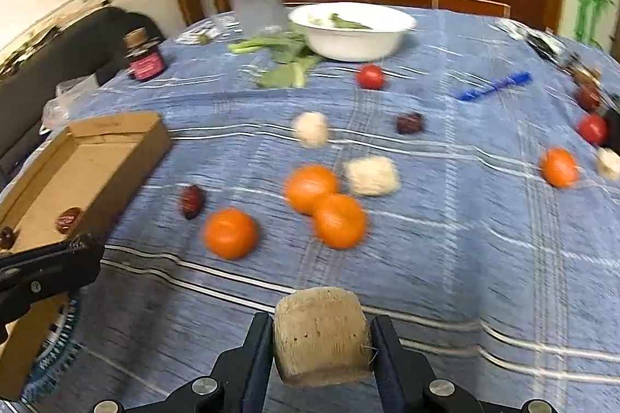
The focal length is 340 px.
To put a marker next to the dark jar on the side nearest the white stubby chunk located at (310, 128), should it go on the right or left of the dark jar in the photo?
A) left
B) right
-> B
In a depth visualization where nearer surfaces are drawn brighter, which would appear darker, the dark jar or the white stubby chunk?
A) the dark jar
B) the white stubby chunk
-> A
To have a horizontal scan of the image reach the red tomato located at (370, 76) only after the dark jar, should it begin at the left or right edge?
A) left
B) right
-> A
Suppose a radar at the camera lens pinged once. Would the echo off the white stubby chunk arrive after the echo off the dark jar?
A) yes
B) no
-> B
